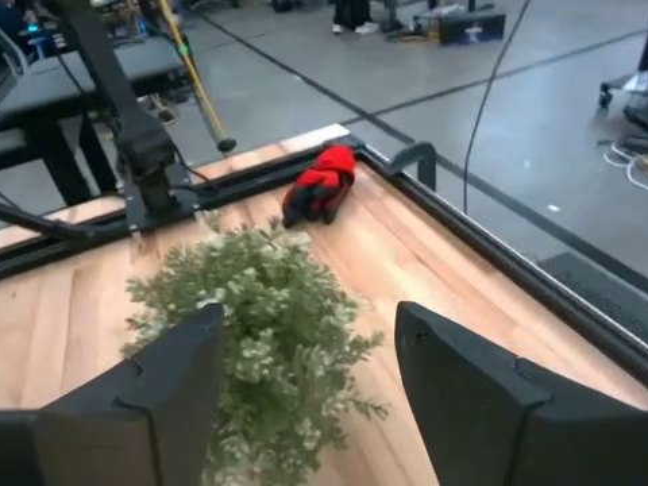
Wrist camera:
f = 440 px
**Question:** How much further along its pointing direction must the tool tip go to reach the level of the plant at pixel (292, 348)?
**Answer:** 135 millimeters.

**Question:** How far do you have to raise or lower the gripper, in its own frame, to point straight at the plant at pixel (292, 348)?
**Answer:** Down 99 millimeters.

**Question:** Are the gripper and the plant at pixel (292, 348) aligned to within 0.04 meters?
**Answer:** No.

